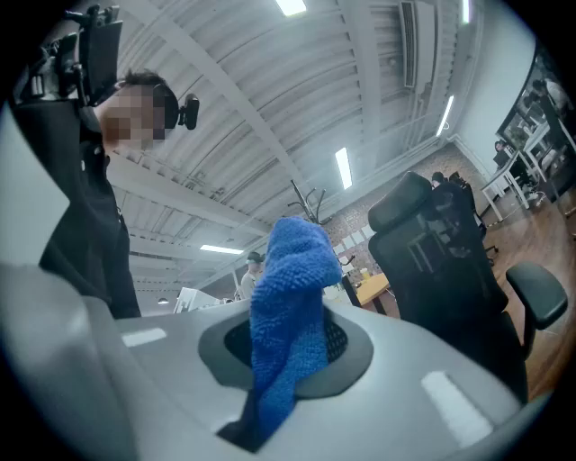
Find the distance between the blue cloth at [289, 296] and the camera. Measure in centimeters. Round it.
7 centimeters
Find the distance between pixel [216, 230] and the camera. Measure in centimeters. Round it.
309 centimeters
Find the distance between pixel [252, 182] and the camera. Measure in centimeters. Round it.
234 centimeters
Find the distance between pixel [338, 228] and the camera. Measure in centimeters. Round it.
350 centimeters
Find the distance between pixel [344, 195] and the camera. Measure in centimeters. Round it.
337 centimeters
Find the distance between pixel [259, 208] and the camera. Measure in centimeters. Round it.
304 centimeters
